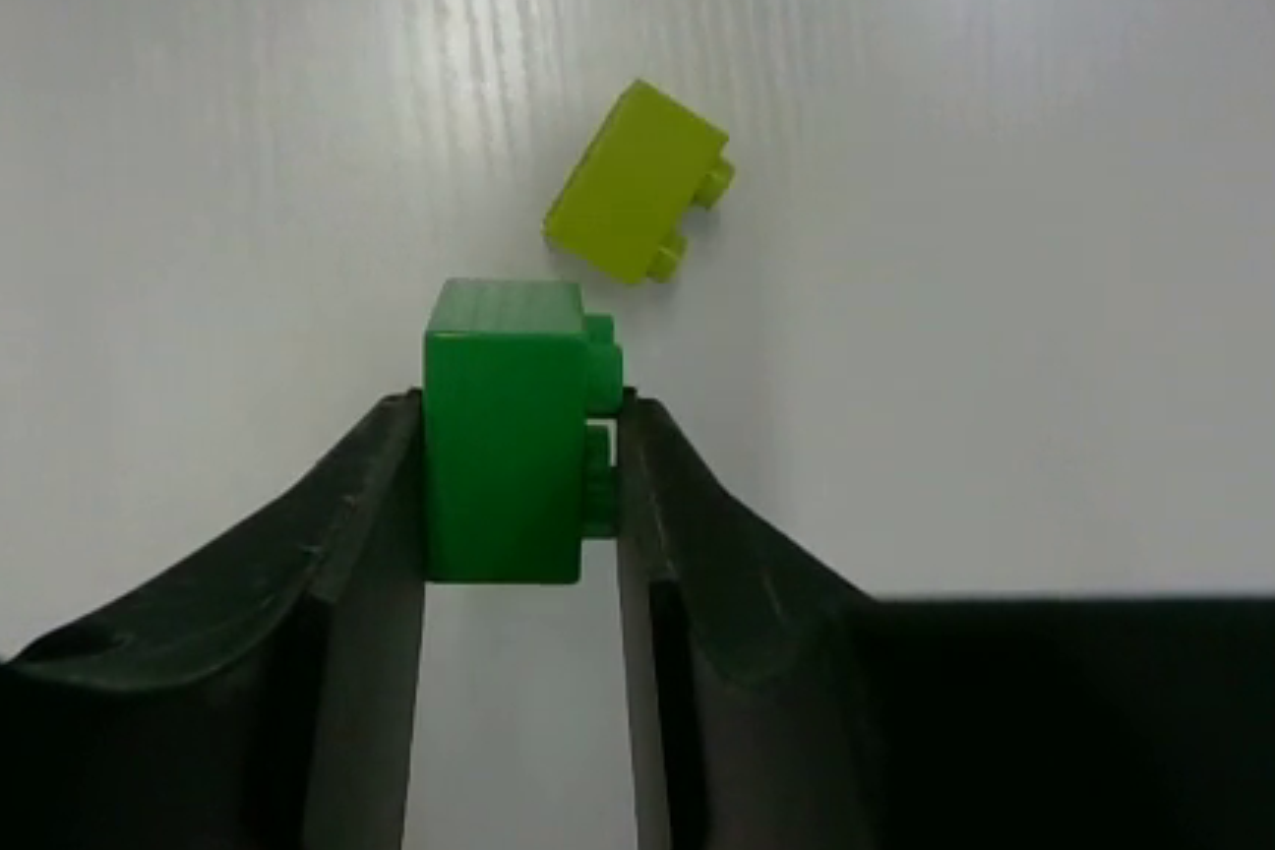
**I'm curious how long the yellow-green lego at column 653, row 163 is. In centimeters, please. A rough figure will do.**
Roughly 3 centimeters

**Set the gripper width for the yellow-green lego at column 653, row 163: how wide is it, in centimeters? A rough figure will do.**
Roughly 2 centimeters

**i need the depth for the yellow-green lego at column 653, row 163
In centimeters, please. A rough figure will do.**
Roughly 20 centimeters

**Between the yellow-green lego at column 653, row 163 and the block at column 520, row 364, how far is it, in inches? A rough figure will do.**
Roughly 3 inches

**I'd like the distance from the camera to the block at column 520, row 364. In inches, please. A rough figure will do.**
Roughly 5 inches

